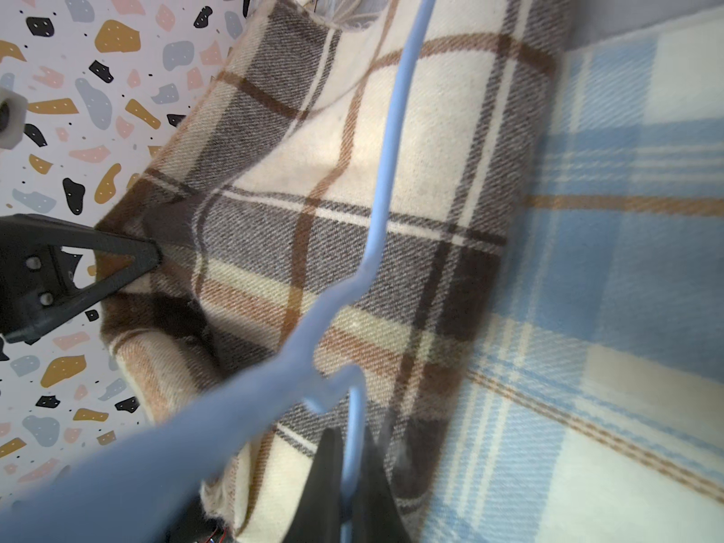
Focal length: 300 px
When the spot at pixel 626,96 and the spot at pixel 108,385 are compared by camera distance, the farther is the spot at pixel 108,385.
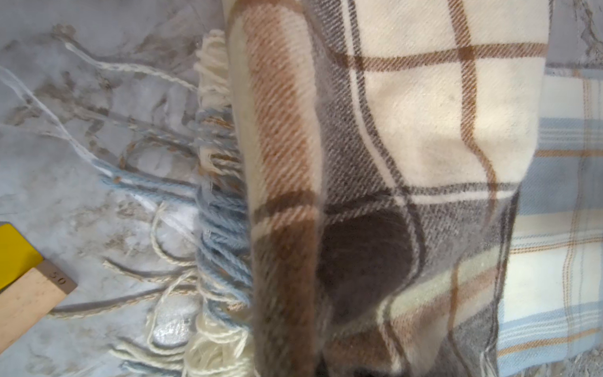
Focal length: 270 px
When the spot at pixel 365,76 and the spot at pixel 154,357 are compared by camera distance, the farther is the spot at pixel 154,357.
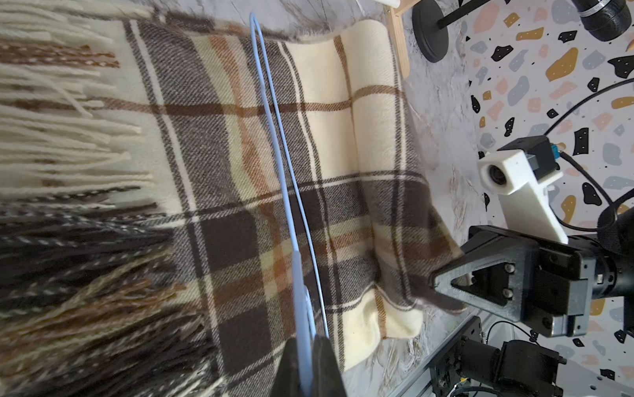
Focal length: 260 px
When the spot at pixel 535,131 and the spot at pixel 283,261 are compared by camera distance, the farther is the spot at pixel 535,131.
